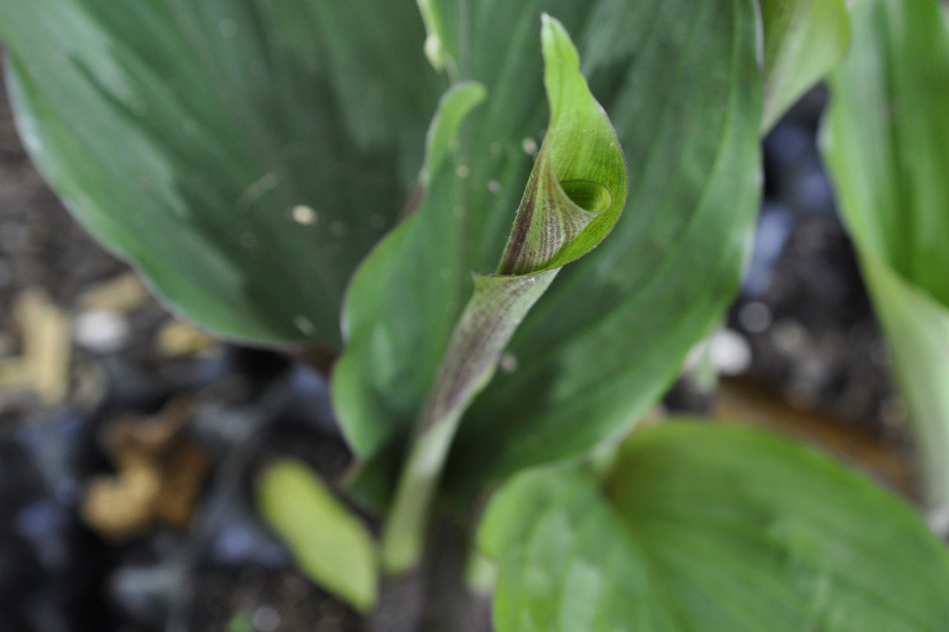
I need to know which of the green plant stem at (x=454, y=402) and the purple streaked leaf sheath is farther from the camera. green plant stem
If you measured straight from the light green leaf at (x=928, y=228) to the green plant stem at (x=454, y=402) with a ruler, what would you get (millimetres)? 118
How far are pixel (x=180, y=48) and the purple streaked leaf sheath at (x=521, y=274) from each other (millimetres)? 107
